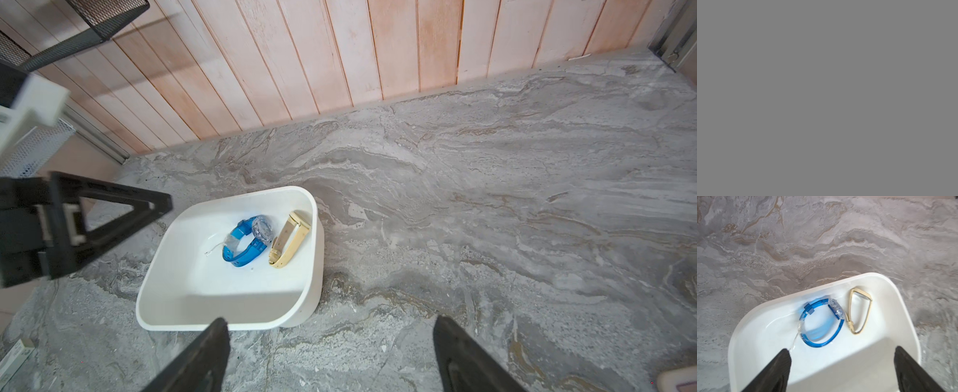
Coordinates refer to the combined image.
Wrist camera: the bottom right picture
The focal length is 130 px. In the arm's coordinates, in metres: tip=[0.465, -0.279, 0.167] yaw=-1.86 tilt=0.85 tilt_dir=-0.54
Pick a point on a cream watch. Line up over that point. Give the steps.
Cream watch: pixel (861, 295)
Going straight down, the gripper lands at: (819, 339)
Error right in the picture ≈ 0.067 m
Error up in the picture ≈ 0.066 m
Picture right, in the arm's axes = (cos(yaw), sin(yaw)) = (cos(-1.86), sin(-1.86)) = (-0.285, -0.958)
Picture up, in the arm's axes = (-sin(yaw), cos(yaw)) = (0.958, -0.285)
Move = error right × picture right + error up × picture up = 0.067 × (-0.285, -0.958) + 0.066 × (0.958, -0.285) = (0.044, -0.083) m
New position = tip + move = (0.465, -0.279) + (0.044, -0.083) = (0.509, -0.362) m
Distance to move = √(0.044² + (-0.083)²) = 0.094 m
Lined up before moving (within 0.02 m)? 0.094 ≥ 0.02, so no
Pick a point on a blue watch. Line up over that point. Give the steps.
Blue watch: pixel (836, 311)
Going straight down, the gripper lands at: (819, 339)
Error right in the picture ≈ 0.021 m
Error up in the picture ≈ 0.040 m
Picture right, in the arm's axes = (cos(yaw), sin(yaw)) = (cos(-1.86), sin(-1.86)) = (-0.285, -0.958)
Picture up, in the arm's axes = (-sin(yaw), cos(yaw)) = (0.958, -0.285)
Move = error right × picture right + error up × picture up = 0.021 × (-0.285, -0.958) + 0.040 × (0.958, -0.285) = (0.032, -0.032) m
New position = tip + move = (0.465, -0.279) + (0.032, -0.032) = (0.497, -0.311) m
Distance to move = √(0.032² + (-0.032)²) = 0.045 m
Lined up before moving (within 0.02 m)? 0.045 ≥ 0.02, so no
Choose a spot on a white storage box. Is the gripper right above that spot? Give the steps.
White storage box: pixel (892, 319)
Going straight down, the gripper lands at: (819, 339)
Error right in the picture ≈ 0.119 m
Error up in the picture ≈ 0.027 m
Picture right, in the arm's axes = (cos(yaw), sin(yaw)) = (cos(-1.86), sin(-1.86)) = (-0.285, -0.958)
Picture up, in the arm's axes = (-sin(yaw), cos(yaw)) = (0.958, -0.285)
Move = error right × picture right + error up × picture up = 0.119 × (-0.285, -0.958) + 0.027 × (0.958, -0.285) = (-0.008, -0.122) m
New position = tip + move = (0.465, -0.279) + (-0.008, -0.122) = (0.457, -0.401) m
Distance to move = √((-0.008)² + (-0.122)²) = 0.122 m
Lined up (within 0.02 m)? 0.122 ≥ 0.02, so no
